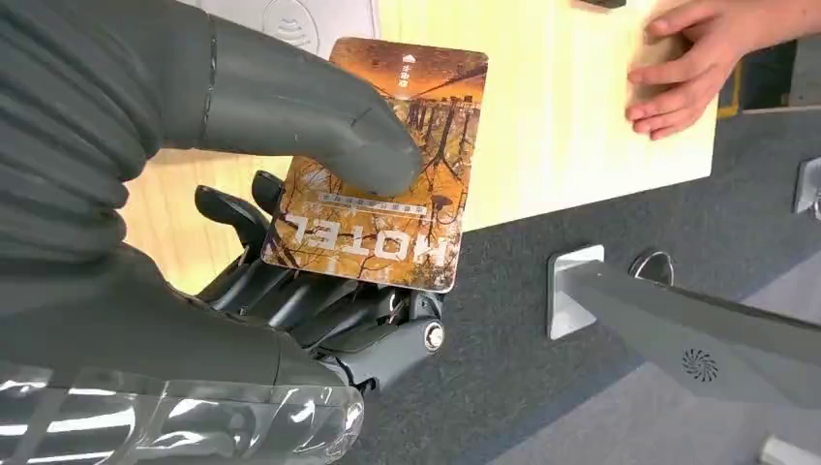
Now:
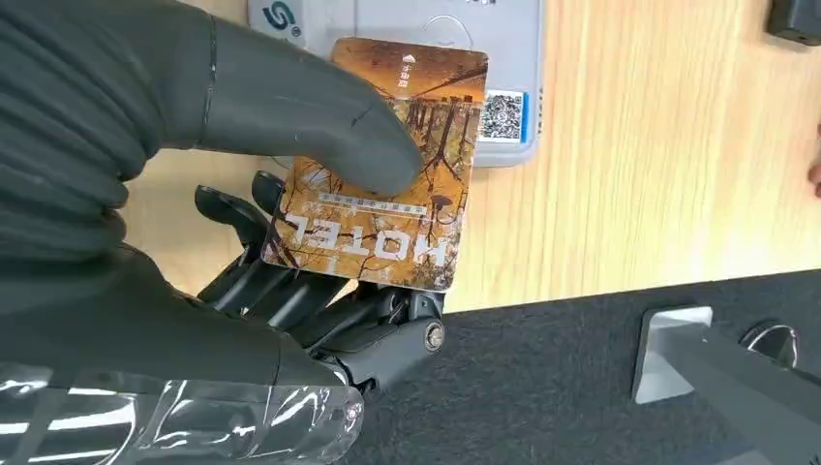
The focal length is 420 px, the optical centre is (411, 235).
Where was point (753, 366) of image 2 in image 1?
[640, 290]
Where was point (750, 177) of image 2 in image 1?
[584, 121]
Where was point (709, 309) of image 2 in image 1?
[600, 247]
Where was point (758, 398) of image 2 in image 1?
[643, 315]
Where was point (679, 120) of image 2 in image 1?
[517, 77]
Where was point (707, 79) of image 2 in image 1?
[536, 41]
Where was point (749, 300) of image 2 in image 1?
[633, 235]
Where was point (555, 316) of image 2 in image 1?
[471, 273]
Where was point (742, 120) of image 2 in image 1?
[570, 74]
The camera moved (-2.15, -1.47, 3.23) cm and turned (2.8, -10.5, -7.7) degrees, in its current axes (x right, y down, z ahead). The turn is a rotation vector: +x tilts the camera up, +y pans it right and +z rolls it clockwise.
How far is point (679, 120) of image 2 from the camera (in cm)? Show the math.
In image 1: (517, 77)
Lens distortion: small
Without the rotation = (517, 77) rotated by (-2.8, 10.5, 7.7) degrees = (622, 111)
Parallax in x = 622 - 679 = -57 px
Pixels from centre = 622 - 411 = 211 px
Depth = (focal length × move right - pixels from centre × move ahead) / parallax = (420 × (-2.15) - 211 × 3.23) / (-57) = (-903 - 681.53) / (-57) = -1584.53 / (-57) = 27.8 cm
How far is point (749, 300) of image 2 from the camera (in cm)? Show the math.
In image 1: (633, 235)
Lens distortion: small
Without the rotation = (633, 235) rotated by (-2.8, 10.5, 7.7) degrees = (740, 296)
Parallax in x = 740 - 749 = -9 px, too small to triangulate
Depth ≈ 157.5 cm
